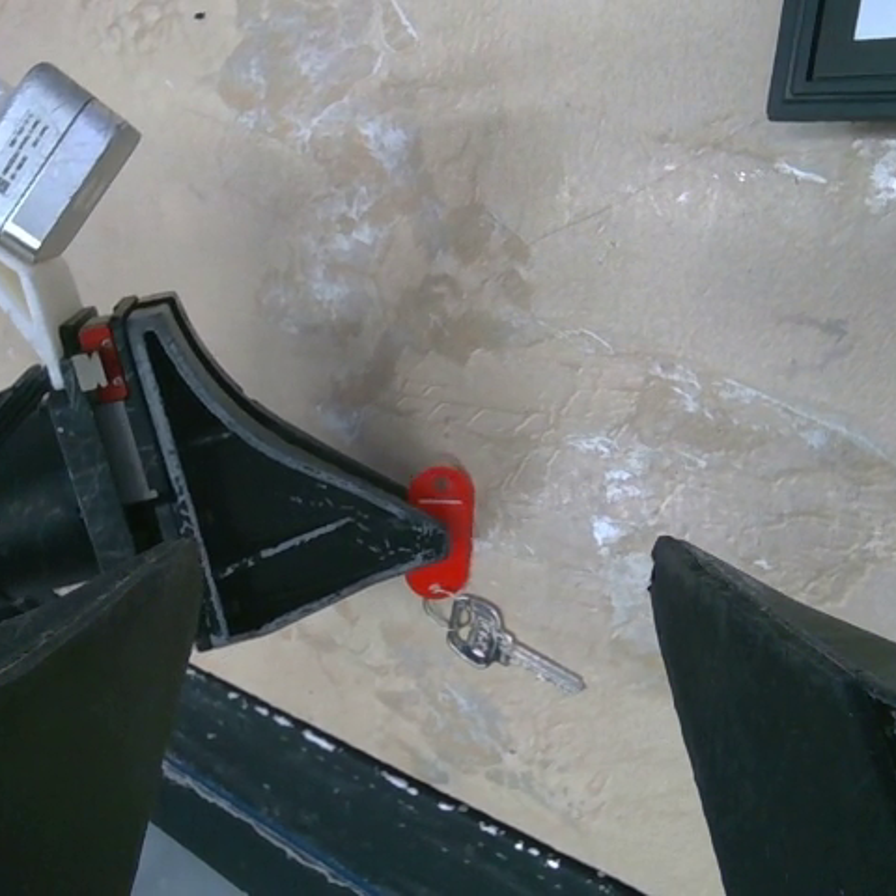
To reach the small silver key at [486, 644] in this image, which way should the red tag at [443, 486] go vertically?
Down
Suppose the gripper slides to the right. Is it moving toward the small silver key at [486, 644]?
Yes
